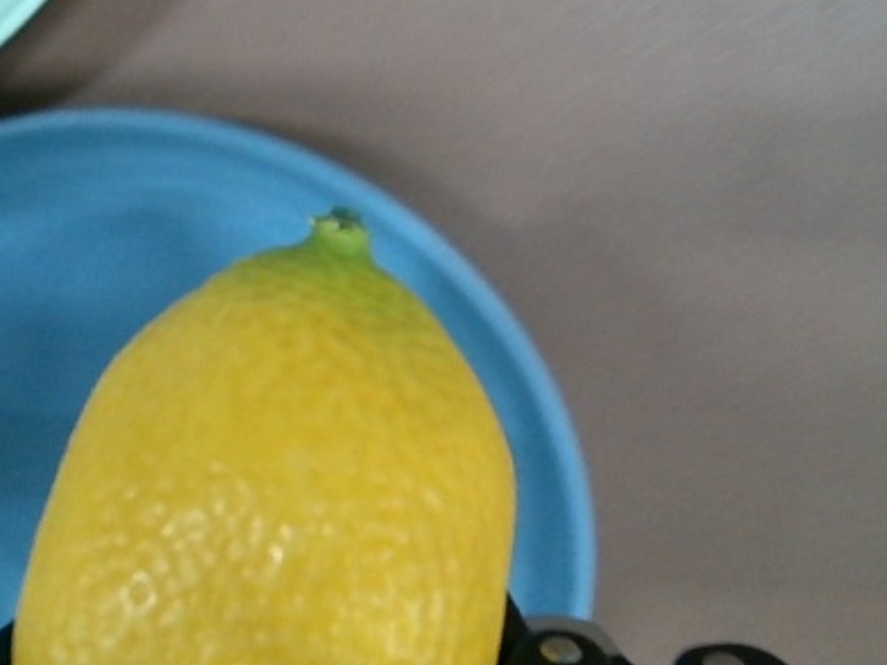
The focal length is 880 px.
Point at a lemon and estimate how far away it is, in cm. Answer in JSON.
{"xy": [266, 577], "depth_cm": 9.3}
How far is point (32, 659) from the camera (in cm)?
9.7
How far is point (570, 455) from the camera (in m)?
0.187
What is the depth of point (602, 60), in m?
0.184
